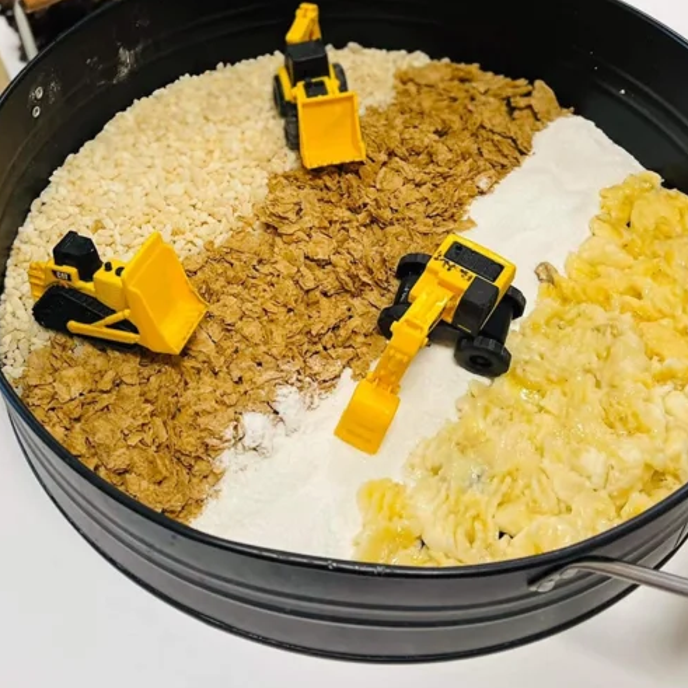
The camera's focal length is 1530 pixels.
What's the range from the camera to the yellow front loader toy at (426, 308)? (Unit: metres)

0.708 metres

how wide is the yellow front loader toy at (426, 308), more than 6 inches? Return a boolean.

false

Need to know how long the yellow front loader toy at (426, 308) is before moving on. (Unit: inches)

4.4 inches

